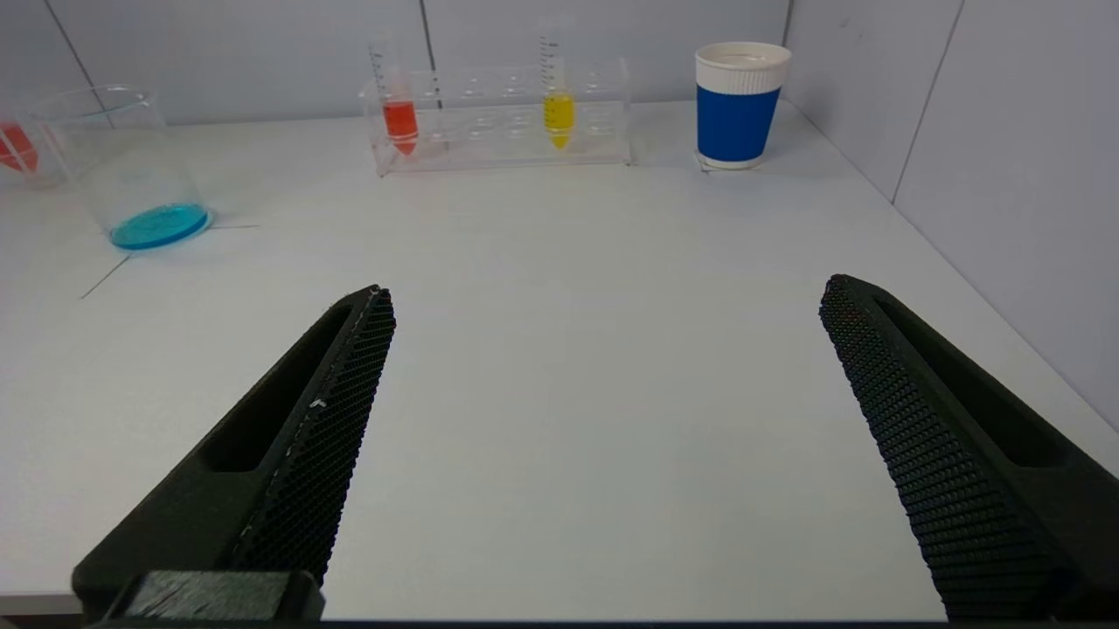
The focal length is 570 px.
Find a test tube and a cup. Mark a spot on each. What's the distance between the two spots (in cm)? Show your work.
Test tube: at (390, 90), depth ≈ 51.0 cm
Cup: at (740, 66), depth ≈ 44.0 cm
Difference in the image plane ≈ 29.3 cm
Depth difference = 51.0 - 44.0 = 7.0 cm
Straight-line distance = sqrt(difference in the image plane^2 + depth difference^2) = sqrt(29.3^2 + 7.0^2) = 30.1 cm
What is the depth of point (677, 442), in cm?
26.9
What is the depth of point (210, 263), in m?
0.421
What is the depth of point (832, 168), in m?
0.495
